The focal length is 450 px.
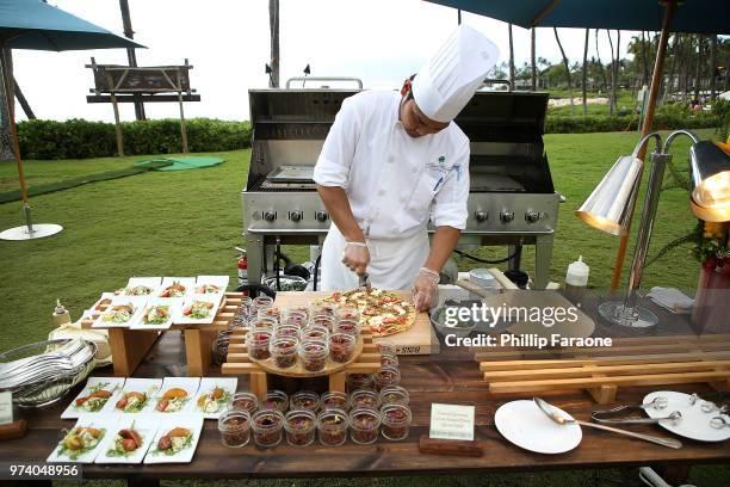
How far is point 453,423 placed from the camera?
1.24 metres

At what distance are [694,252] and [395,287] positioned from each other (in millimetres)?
1388

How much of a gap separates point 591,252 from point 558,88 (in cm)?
5870

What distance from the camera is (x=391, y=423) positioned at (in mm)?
1218

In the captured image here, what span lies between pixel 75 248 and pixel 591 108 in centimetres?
3402

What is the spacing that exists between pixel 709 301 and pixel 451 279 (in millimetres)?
1628

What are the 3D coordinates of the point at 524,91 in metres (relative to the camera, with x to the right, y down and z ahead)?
(1.20, -1.15, 3.41)

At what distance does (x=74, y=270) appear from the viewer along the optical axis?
4.77 m

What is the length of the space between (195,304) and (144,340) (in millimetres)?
261

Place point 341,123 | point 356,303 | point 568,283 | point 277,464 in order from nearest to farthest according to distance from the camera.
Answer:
point 277,464
point 356,303
point 341,123
point 568,283

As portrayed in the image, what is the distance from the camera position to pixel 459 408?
127cm

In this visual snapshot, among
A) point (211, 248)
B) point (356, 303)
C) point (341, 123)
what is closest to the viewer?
point (356, 303)

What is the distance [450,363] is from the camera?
5.09 ft

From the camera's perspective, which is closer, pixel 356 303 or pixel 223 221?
pixel 356 303

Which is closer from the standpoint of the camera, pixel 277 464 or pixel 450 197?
pixel 277 464

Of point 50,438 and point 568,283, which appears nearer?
point 50,438

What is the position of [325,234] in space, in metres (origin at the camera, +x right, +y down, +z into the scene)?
(-0.30, -0.07, 3.40)

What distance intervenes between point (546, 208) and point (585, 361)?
2097 mm

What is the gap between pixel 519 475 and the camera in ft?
7.36

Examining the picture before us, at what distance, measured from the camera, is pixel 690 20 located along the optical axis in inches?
110

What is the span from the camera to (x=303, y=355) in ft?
4.15

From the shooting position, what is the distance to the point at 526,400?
54.1 inches

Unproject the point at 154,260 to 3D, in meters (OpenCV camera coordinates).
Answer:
(-2.36, 0.19, 5.07)
